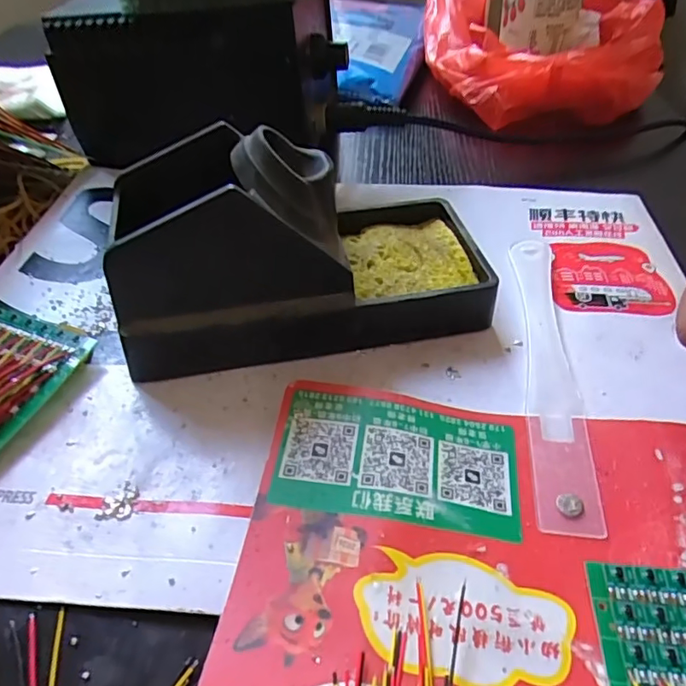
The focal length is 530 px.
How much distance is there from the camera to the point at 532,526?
16.9 centimetres

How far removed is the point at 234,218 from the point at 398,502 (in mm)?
108

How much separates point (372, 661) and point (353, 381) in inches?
4.03

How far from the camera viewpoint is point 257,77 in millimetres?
283

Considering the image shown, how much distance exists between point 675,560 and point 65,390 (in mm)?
217

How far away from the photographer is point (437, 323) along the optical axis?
0.743ft

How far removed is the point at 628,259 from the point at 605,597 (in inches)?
6.96

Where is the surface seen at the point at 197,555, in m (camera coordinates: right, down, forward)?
(-0.044, 0.064, 0.161)

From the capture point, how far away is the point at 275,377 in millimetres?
215

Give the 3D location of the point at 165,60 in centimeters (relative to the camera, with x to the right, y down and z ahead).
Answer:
(-9.3, -14.9, 28.1)

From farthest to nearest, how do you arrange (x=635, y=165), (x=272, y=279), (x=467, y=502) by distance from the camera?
(x=635, y=165) → (x=272, y=279) → (x=467, y=502)

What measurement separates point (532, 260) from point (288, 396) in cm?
14.4

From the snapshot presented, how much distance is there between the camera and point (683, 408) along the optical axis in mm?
205

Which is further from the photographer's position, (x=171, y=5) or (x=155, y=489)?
(x=171, y=5)

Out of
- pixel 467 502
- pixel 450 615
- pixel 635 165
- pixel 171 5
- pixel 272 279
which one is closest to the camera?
pixel 450 615

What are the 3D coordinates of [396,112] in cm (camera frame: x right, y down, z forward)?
(3.1, -13.2, 30.5)

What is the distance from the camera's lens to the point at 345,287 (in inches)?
8.23

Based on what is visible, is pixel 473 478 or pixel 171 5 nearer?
pixel 473 478

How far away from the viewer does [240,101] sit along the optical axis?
0.292 meters

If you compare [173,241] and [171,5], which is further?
[171,5]

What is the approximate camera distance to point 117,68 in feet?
0.947

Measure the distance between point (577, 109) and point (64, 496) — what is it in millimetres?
395

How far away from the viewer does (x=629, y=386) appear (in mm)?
211
